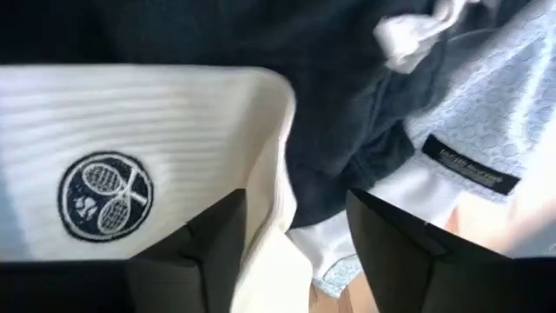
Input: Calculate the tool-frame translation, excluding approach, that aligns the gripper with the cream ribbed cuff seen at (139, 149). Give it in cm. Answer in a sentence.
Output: Shift 6.7cm to the left and 1.8cm up.
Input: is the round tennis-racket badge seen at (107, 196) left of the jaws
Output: Yes.
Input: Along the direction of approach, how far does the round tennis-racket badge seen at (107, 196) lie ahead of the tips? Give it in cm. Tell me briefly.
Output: 0.7cm ahead.
